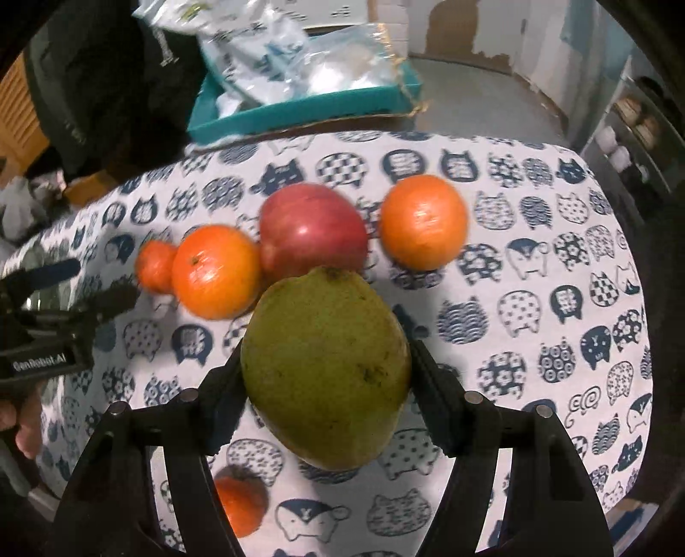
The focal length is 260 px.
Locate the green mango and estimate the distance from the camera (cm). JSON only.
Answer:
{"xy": [325, 368], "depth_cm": 7.4}

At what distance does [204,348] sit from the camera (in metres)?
0.178

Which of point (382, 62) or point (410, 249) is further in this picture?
point (382, 62)

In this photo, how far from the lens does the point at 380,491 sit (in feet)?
0.418

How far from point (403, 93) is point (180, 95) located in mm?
424

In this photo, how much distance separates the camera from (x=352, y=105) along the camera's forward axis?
0.311m

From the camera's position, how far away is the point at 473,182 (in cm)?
19.5

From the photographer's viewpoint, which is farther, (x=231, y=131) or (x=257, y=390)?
(x=231, y=131)

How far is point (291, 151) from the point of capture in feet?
0.697

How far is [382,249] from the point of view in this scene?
19.5cm

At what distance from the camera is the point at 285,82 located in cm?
33.5

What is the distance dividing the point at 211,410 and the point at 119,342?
18.6 cm

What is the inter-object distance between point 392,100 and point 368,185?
8.29 inches

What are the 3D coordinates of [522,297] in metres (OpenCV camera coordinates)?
(0.150, 0.016, 0.167)

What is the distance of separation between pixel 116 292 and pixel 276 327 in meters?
0.120

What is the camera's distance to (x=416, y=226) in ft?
0.484

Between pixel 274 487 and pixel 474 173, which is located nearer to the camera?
pixel 274 487

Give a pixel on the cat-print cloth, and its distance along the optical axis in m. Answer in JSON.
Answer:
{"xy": [556, 300], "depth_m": 0.159}

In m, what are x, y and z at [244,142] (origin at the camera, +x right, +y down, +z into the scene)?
(-0.128, -0.198, 0.339)
